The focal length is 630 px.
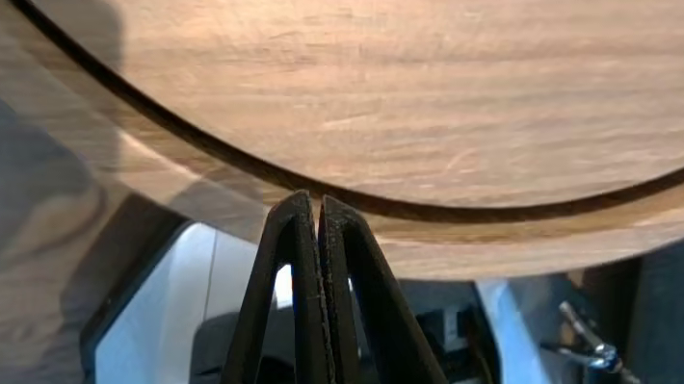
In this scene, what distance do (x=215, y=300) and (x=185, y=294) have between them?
0.029 meters

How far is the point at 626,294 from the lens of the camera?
0.803m

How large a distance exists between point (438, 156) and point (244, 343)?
0.106 metres

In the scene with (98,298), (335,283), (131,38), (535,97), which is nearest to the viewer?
(335,283)

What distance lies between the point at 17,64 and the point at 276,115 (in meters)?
0.064

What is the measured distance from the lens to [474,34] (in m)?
0.179

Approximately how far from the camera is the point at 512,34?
183 mm

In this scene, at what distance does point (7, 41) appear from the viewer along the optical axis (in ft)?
0.446

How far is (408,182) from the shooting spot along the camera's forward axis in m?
0.183

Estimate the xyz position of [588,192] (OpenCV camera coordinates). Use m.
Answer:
(0.074, 0.001, 0.202)

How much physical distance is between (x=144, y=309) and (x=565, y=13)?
1.431ft

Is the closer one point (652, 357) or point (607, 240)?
point (607, 240)

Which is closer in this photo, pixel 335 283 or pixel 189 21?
pixel 335 283

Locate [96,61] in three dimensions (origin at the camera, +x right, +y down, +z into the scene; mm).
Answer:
(-60, -32, 149)

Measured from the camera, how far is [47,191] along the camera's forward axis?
708mm

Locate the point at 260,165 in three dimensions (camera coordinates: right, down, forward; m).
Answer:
(-0.023, -0.007, 0.169)

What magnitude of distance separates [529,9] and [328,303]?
117 mm

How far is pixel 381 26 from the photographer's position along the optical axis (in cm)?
17.0

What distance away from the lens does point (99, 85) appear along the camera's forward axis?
0.477 ft

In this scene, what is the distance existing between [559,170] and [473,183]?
28mm

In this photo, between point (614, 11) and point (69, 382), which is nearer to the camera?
point (614, 11)

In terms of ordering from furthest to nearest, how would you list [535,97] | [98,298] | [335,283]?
[98,298] > [535,97] > [335,283]

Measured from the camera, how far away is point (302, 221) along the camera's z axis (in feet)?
0.394
